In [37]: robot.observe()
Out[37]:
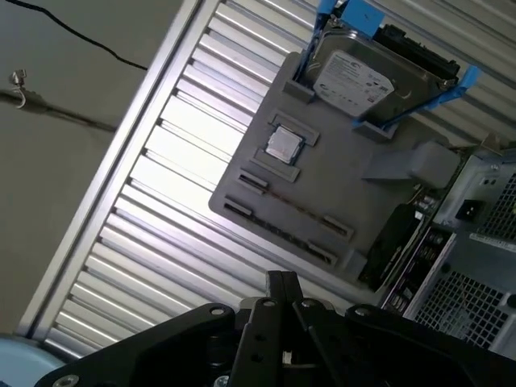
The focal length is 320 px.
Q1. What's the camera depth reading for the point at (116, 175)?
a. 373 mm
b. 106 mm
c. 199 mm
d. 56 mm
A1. a

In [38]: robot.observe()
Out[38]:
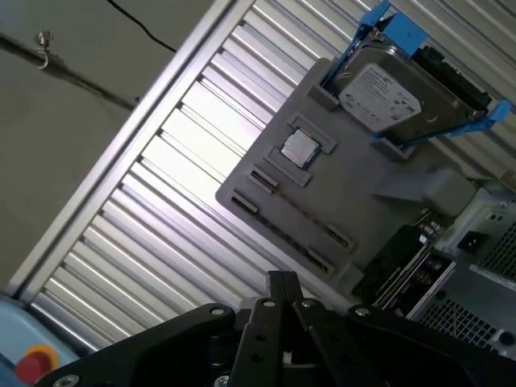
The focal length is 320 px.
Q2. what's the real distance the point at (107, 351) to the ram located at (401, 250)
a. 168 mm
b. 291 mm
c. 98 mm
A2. b

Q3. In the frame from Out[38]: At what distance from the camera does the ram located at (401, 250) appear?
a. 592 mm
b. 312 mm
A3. b

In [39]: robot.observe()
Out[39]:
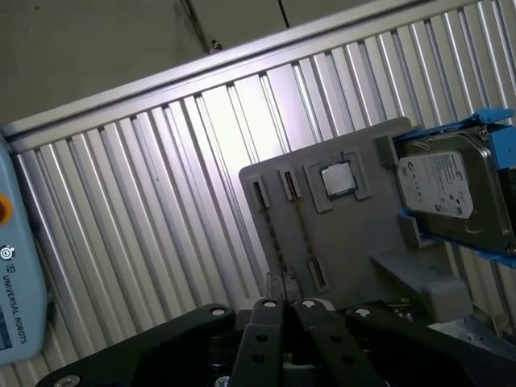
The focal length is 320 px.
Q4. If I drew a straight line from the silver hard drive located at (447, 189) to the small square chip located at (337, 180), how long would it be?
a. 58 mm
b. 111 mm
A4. b

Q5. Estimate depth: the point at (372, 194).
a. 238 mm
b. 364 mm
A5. b

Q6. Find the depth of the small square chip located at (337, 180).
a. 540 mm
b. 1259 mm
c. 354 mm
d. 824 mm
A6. c

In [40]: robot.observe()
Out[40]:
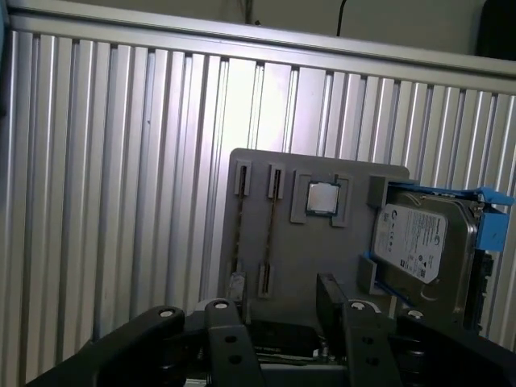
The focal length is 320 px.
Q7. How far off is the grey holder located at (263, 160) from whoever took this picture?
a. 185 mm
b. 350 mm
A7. b

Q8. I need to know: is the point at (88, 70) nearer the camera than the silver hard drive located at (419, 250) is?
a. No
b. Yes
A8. a

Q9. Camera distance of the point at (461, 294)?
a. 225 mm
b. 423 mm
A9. a

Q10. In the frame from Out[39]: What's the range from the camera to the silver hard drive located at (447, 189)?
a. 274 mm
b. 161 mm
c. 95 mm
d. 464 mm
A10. a

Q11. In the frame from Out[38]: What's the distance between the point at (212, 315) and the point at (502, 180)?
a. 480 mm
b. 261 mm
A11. b

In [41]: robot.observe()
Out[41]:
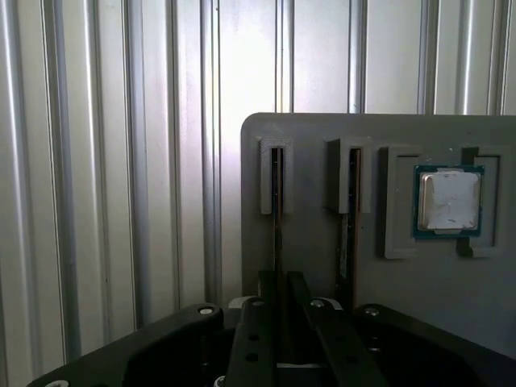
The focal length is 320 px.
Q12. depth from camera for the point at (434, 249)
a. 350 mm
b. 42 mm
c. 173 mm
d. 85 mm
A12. c

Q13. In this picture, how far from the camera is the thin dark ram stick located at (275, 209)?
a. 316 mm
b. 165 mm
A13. b

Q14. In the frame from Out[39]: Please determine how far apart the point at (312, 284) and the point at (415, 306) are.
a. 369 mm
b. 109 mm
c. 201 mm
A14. b

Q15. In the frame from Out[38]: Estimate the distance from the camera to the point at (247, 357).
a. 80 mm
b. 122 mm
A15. a

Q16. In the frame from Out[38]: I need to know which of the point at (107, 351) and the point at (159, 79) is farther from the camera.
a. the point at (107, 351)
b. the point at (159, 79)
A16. b

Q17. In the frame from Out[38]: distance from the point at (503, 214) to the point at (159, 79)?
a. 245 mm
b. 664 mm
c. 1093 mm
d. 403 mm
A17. d

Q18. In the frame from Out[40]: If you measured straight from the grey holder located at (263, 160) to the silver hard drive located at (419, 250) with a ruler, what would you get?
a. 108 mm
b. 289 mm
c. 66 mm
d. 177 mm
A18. d

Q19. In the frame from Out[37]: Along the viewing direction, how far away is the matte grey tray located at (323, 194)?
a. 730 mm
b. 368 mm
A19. b

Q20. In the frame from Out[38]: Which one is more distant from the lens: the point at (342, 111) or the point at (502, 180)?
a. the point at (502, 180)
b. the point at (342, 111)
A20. b

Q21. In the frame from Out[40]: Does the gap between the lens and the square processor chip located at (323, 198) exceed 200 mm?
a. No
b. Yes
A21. b

